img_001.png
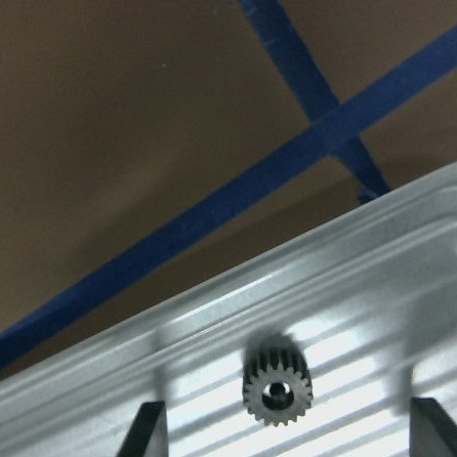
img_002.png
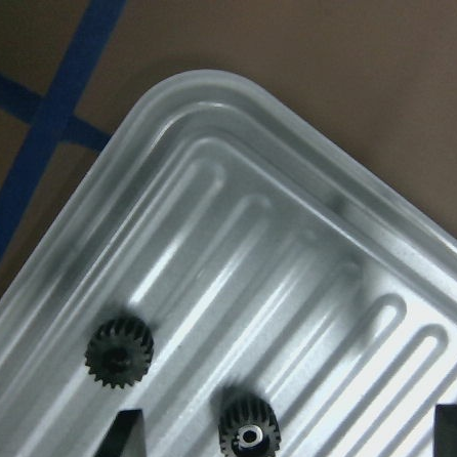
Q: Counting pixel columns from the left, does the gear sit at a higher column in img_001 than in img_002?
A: yes
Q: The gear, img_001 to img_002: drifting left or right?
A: left
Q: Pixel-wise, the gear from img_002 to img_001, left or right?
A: right
